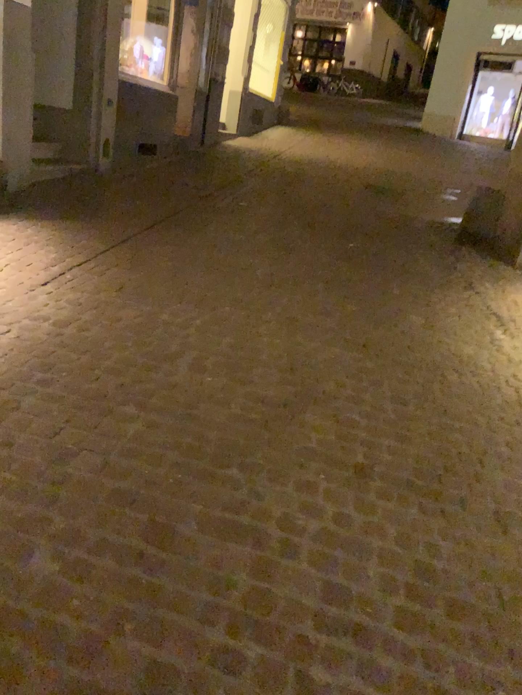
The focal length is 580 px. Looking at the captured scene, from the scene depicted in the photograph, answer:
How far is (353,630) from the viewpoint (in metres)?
1.55

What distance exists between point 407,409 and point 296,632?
4.72 ft

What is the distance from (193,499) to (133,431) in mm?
420

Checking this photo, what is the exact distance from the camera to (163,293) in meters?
3.51

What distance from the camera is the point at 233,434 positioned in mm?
2270

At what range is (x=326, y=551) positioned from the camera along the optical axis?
179 cm

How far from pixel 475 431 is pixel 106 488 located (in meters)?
1.72

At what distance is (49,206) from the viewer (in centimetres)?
485

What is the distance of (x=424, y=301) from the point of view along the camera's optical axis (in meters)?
4.20

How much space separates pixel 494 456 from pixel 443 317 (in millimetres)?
1594

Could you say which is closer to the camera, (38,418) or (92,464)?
(92,464)

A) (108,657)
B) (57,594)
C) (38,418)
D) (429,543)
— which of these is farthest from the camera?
(38,418)

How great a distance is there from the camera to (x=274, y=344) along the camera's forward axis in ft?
10.1

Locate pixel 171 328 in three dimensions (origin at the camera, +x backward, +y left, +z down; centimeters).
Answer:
(-306, 47, -6)

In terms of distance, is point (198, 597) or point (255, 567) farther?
point (255, 567)

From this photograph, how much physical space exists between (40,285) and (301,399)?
1751mm

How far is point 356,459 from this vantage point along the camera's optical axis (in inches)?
90.0

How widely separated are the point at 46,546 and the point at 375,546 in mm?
1001

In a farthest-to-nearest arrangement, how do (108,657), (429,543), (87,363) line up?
(87,363) > (429,543) > (108,657)

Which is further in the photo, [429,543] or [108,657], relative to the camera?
[429,543]

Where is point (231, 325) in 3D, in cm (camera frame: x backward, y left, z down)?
(-322, 16, -8)

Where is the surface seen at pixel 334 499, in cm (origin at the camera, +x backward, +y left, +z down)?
(-203, -26, 56)

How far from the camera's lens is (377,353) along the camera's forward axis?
323 centimetres
